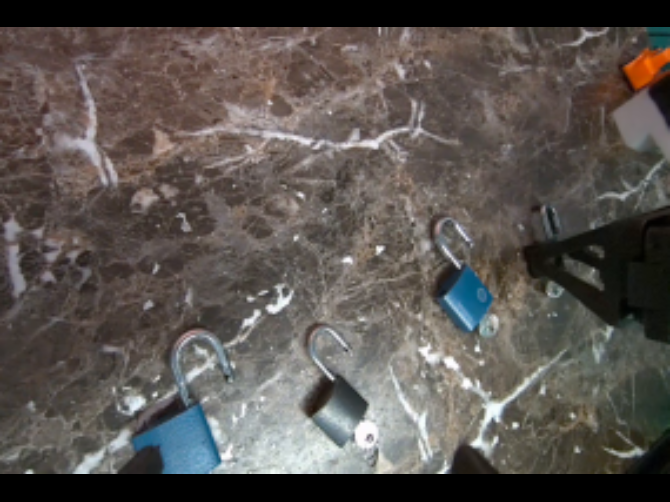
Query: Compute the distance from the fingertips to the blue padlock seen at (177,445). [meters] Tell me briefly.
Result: Looks like 0.115 metres.
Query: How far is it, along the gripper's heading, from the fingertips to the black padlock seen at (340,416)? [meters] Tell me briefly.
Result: Approx. 0.090 metres.
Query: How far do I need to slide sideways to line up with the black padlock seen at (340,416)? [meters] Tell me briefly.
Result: I'd say 0.025 metres right.
